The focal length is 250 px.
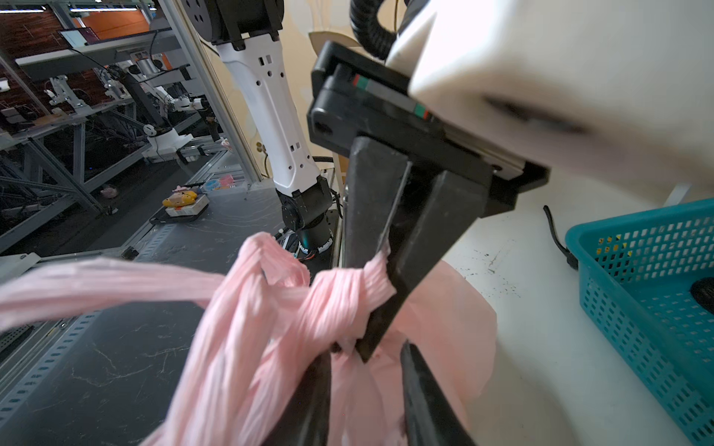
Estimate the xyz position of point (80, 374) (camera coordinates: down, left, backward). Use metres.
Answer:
(0.231, 0.447, -0.392)

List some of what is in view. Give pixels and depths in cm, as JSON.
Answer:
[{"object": "knot", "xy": [339, 294], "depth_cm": 8.3}]

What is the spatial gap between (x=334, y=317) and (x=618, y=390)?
369mm

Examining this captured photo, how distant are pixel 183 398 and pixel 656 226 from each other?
0.471m

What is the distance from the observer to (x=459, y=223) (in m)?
0.092

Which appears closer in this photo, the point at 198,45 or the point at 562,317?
the point at 562,317

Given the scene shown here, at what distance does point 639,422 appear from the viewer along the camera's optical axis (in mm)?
249

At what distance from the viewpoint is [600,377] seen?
11.05 inches

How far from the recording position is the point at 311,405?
0.069m

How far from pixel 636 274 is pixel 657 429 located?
174 mm

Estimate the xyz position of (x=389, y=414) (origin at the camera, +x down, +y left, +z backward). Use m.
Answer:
(0.077, -0.010, -0.104)

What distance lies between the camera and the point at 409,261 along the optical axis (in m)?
0.094

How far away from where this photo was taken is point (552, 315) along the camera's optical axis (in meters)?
0.339

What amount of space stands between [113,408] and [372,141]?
1.677 ft

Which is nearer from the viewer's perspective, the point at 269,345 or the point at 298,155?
the point at 269,345

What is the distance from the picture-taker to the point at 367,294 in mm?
88

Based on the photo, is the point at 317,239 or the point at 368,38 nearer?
the point at 368,38

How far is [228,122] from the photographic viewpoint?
2.235ft
